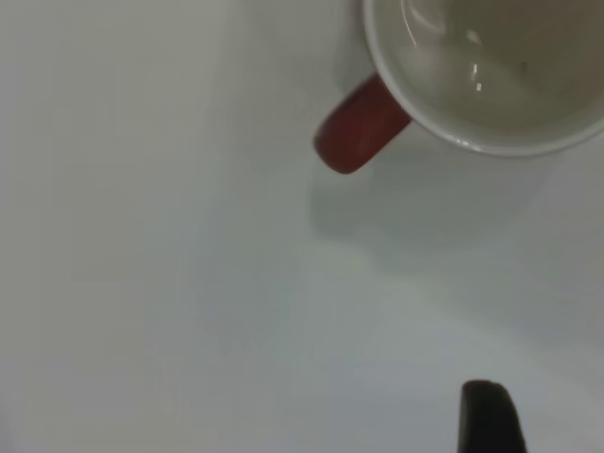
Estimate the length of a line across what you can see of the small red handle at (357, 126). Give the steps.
Physical span ≈ 2.0 cm
Opposite edges: (338, 105), (379, 150)
Span in the image = √((379 − 338)² + (150 − 105)²) = 61 px
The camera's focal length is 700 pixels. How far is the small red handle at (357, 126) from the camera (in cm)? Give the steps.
Depth = focal length × physical span / span in the image = 700 × 2.0 / 61 = 23.0 cm
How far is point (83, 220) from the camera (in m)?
0.329
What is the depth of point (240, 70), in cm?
29.3
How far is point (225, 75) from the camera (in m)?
0.295
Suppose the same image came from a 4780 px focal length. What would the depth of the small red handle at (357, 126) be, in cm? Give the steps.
Depth = focal length × physical span / span in the image = 4780 × 2.0 / 61 = 156.7 cm
